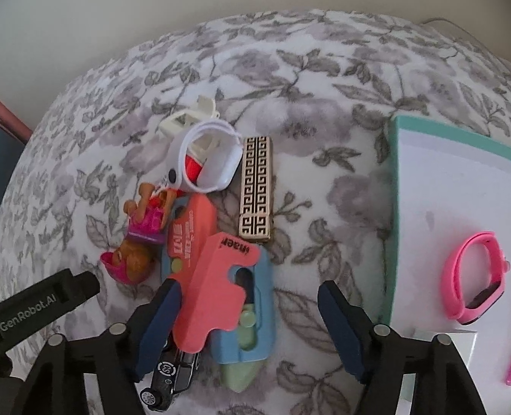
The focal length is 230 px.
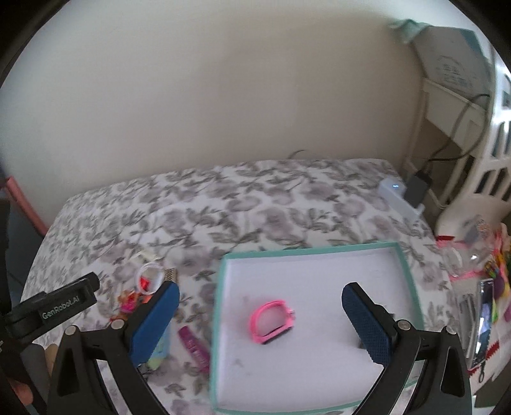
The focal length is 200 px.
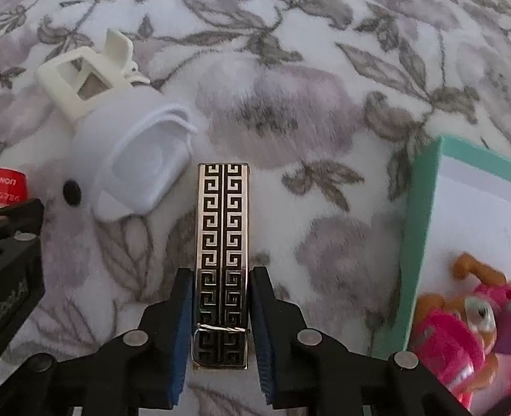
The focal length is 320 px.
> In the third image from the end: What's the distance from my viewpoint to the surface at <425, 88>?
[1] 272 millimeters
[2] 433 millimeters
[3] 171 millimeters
[3] 171 millimeters
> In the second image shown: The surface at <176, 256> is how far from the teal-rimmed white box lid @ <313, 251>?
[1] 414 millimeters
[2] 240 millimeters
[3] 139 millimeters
[2] 240 millimeters
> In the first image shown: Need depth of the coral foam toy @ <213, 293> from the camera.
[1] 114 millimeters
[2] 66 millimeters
[1] 114 millimeters
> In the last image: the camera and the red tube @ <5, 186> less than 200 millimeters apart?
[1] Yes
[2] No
[1] Yes
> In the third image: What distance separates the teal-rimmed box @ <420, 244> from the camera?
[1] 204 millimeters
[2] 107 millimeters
[2] 107 millimeters
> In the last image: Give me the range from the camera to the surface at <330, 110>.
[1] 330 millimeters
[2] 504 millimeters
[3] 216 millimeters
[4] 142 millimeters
[4] 142 millimeters
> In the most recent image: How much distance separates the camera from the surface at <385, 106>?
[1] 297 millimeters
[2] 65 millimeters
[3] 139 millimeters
[3] 139 millimeters
